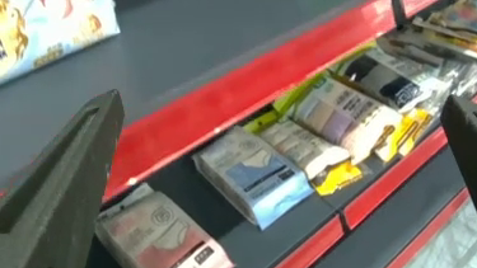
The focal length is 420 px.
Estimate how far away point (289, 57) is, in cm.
37.8
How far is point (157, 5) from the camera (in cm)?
43.0
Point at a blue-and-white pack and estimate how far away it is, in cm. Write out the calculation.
Location: (252, 174)
Opposite edges: (228, 200), (276, 151)
Apparent size = sqrt((276 - 228)^2 + (200 - 151)^2) = 69 px
True size ≈ 12.8 cm
Depth = focal length * true size / apparent size = 420 * 12.8 / 69 = 77.9 cm
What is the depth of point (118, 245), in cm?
68.1
